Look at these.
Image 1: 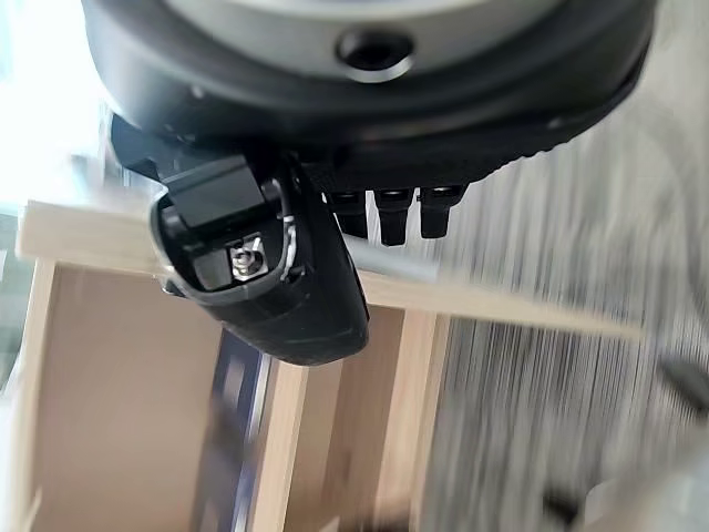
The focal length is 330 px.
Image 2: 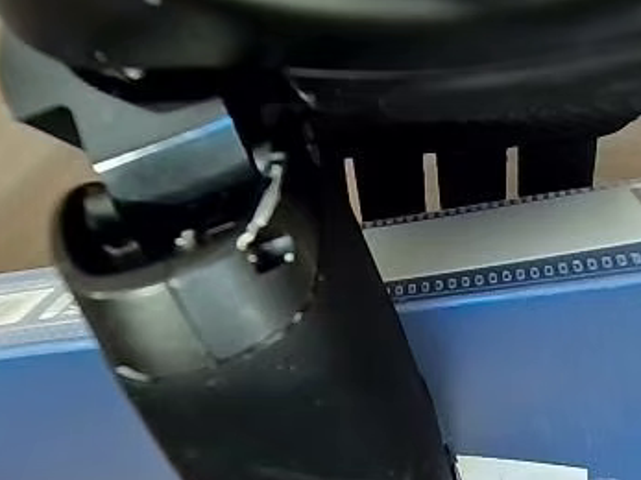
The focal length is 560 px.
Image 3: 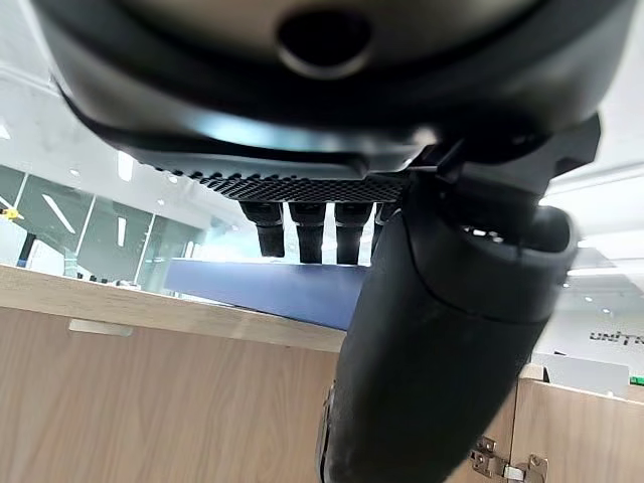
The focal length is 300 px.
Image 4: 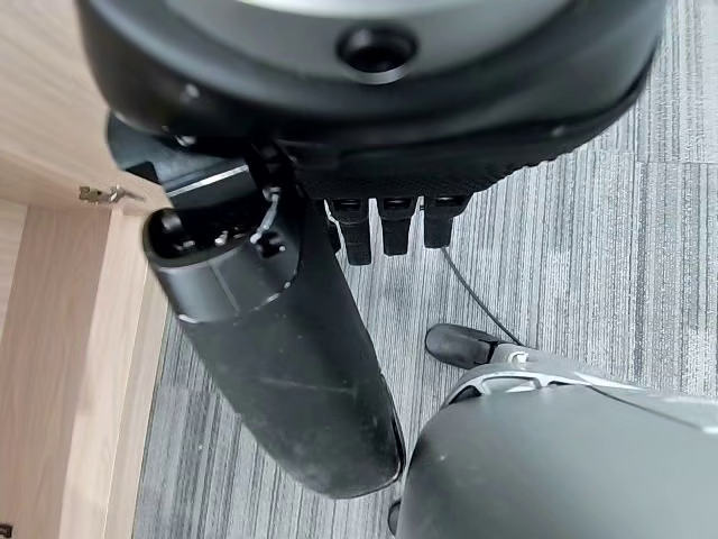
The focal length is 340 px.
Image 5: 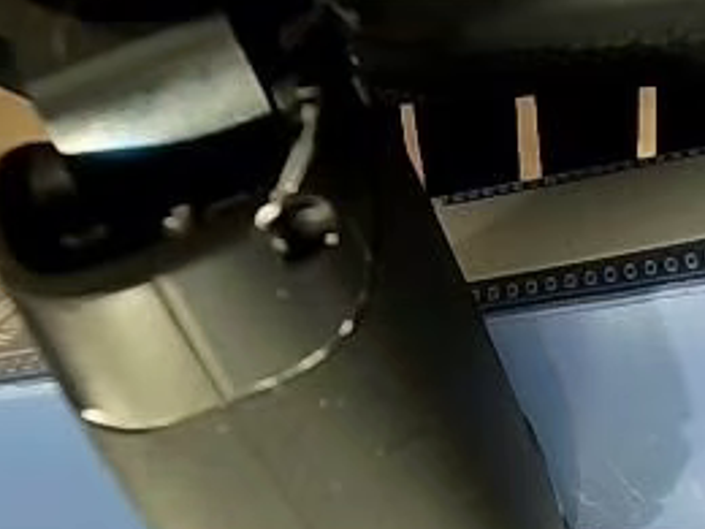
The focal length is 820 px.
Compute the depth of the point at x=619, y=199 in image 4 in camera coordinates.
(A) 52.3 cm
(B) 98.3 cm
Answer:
A
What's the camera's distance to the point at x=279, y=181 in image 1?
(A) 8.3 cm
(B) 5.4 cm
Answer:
B
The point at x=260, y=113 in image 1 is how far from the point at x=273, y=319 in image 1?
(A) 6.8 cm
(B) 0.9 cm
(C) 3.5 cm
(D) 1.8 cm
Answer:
C
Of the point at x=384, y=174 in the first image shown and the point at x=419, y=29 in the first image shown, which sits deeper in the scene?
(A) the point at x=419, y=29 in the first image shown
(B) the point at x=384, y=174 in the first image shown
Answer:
B
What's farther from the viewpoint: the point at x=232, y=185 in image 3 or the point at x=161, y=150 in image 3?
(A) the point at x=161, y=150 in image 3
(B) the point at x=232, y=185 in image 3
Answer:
B
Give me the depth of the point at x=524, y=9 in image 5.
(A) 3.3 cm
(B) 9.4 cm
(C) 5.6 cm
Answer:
C
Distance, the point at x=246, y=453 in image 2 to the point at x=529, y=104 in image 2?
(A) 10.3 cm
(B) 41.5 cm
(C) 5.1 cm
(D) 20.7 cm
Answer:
C
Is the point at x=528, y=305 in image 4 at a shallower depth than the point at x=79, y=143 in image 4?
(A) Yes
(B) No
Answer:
B
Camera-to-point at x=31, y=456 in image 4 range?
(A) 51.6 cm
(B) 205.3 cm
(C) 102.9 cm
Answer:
A
